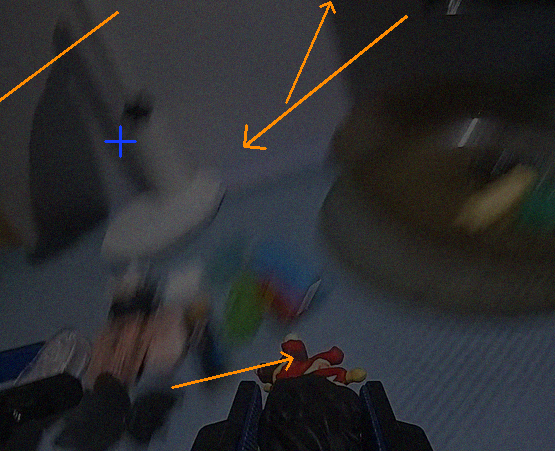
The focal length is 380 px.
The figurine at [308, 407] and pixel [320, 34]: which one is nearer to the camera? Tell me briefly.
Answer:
The figurine at [308, 407], it seems.
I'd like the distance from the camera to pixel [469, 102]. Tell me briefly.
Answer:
Approximately 13.6 inches.
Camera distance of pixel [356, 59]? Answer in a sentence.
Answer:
It's about 16.4 inches away.
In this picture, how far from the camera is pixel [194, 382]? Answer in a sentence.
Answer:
It's roughly 9.4 inches from the lens.
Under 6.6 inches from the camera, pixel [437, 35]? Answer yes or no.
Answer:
no
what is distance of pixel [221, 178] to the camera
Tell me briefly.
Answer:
19.5 inches, roughly.
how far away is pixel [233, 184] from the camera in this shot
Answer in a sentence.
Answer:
It's about 17.9 inches away.
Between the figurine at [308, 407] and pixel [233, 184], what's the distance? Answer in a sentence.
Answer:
I'd say 14.8 inches.
